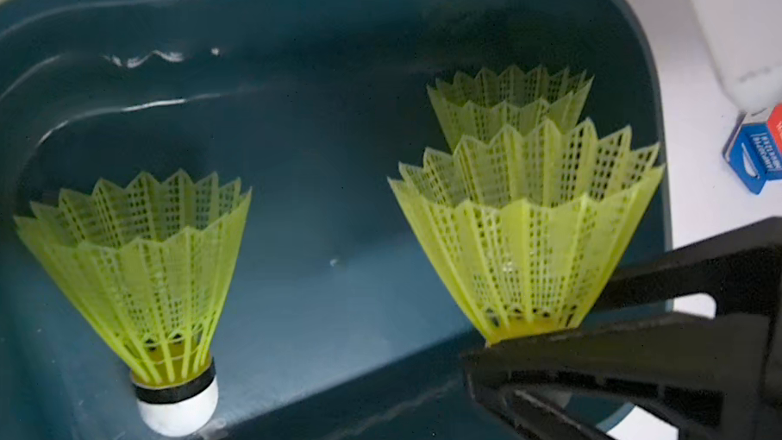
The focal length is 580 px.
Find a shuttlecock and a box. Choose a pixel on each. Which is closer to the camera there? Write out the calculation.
Shuttlecock: at (135, 248), depth ≈ 14.7 cm
Box: at (767, 140), depth ≈ 35.2 cm
Comparison: 14.7 < 35.2
Closer: shuttlecock
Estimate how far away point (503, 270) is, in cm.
15.7
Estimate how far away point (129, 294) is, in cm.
15.4
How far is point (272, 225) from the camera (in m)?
0.22
